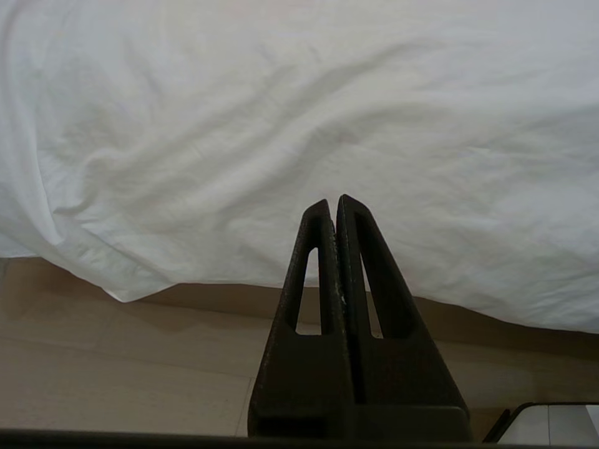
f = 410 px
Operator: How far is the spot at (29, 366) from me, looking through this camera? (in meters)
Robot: I'd estimate 0.809 meters.
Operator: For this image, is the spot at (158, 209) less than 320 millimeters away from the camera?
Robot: no
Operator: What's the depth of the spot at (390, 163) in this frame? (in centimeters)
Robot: The camera is 37.7 centimeters from the spot at (390, 163).
